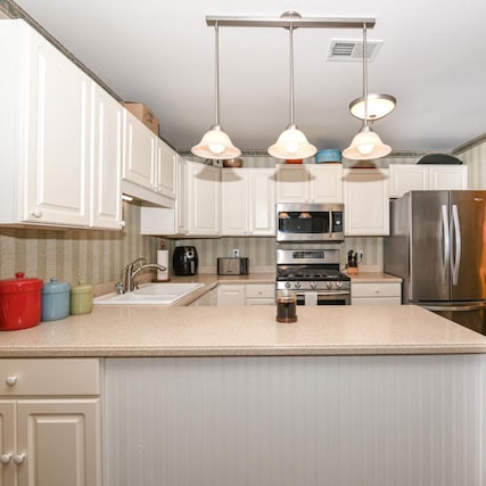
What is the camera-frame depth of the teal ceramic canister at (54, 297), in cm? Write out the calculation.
Opposite edges: (53, 278), (51, 321)
Real span across the view ≈ 21.4 cm
Span in the image = √((53 - 51)² + (321 - 278)²) = 43 px
Focal length ≈ 330 px
Distance = focal length · real span / span in the image = 330 · 21.4 / 43 = 164.2 cm
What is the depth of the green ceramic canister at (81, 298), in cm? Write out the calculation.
Opposite edges: (81, 281), (81, 315)
Real span across the view ≈ 18.3 cm
Span in the image = 315 - 281 = 34 px
Distance = focal length · real span / span in the image = 330 · 18.3 / 34 = 177.6 cm
